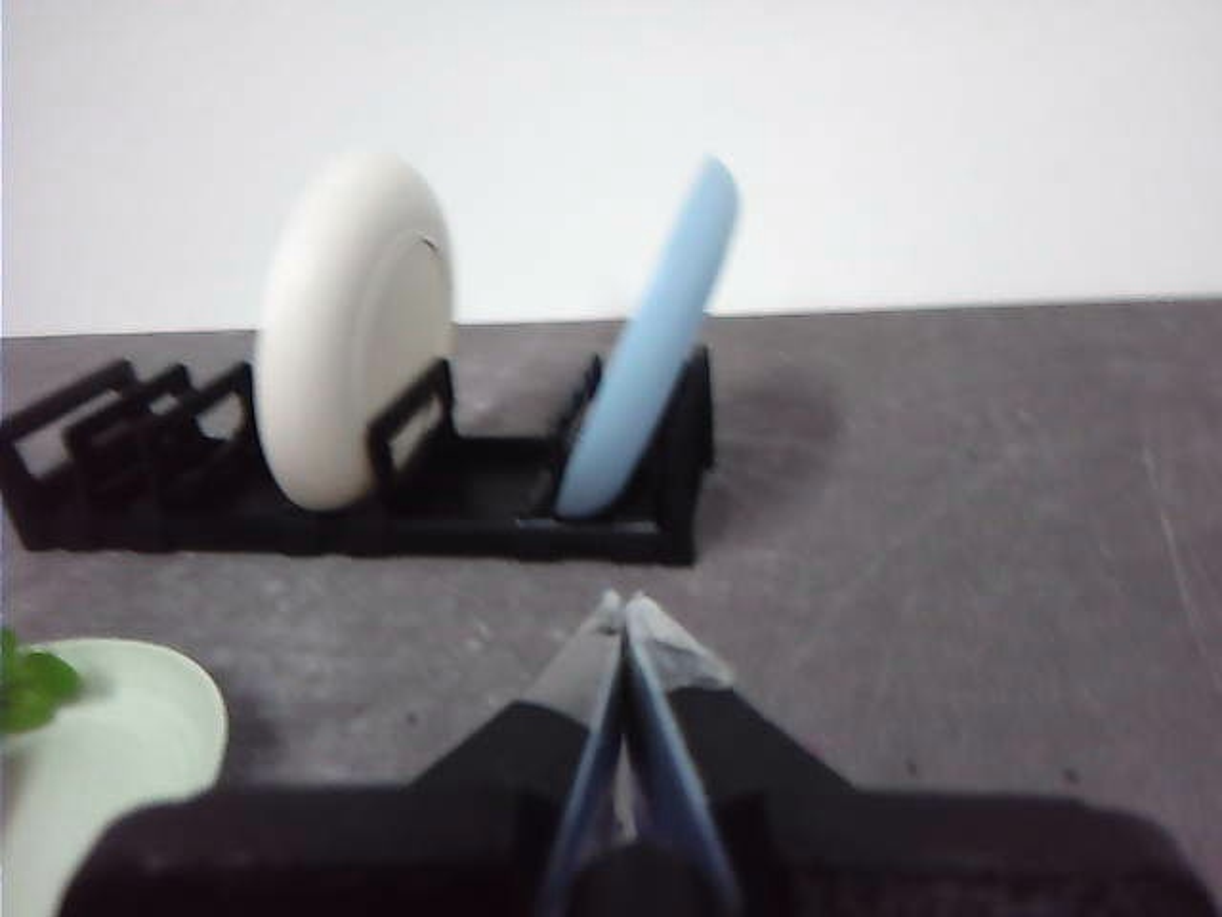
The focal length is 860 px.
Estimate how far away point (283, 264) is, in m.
0.38
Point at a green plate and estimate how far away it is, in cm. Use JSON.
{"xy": [117, 746], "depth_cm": 35.9}
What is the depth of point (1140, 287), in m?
0.71
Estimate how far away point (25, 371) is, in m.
0.81
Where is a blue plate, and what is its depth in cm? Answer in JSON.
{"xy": [659, 344], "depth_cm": 35.9}
